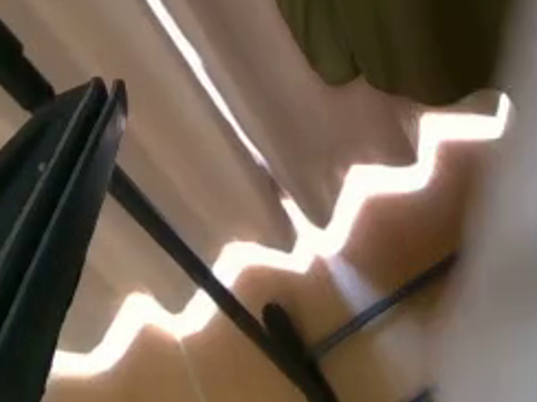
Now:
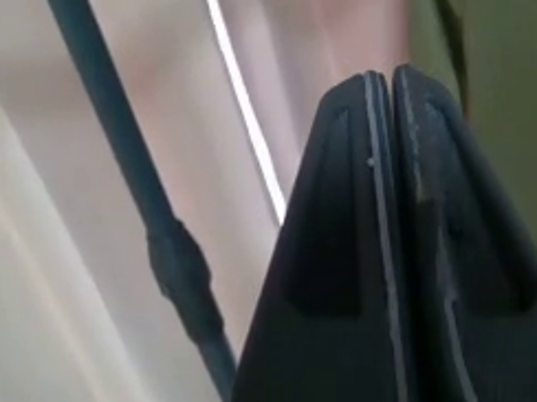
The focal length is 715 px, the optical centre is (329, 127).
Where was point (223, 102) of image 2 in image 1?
out of view
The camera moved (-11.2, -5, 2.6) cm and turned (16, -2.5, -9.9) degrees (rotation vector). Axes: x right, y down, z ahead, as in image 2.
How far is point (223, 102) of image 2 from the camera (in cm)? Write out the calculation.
Same point in image 1: out of view, so can't triangulate
Depth ~ 76.0 cm
